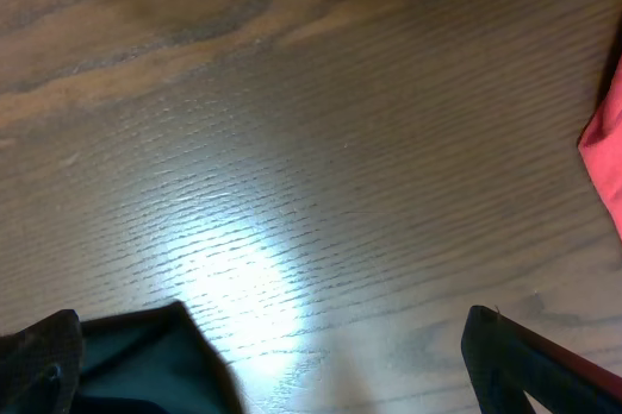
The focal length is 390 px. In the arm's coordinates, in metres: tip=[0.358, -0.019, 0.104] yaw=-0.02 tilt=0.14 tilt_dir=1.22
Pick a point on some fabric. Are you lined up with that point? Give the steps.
Fabric: at (615, 146)
Going straight down, the gripper lands at: (260, 199)
Offset right in the image ≈ 0.180 m
Offset up in the image ≈ 0.030 m
Image right, in the arm's axes = (cos(yaw), sin(yaw)) = (cos(-0.02), sin(-0.02)) = (1.000, -0.020)
Image up, in the arm's axes = (-sin(yaw), cos(yaw)) = (0.020, 1.000)
Move = offset right × image right + offset up × image up = 0.180 × (1.000, -0.020) + 0.030 × (0.020, 1.000) = (0.181, 0.026) m
Goal = tip + move = (0.358, -0.019) + (0.181, 0.026) = (0.539, 0.007) m
Distance to move = √(0.181² + 0.026²) = 0.183 m
Lined up (within 0.02 m)? 0.183 ≥ 0.02, so no
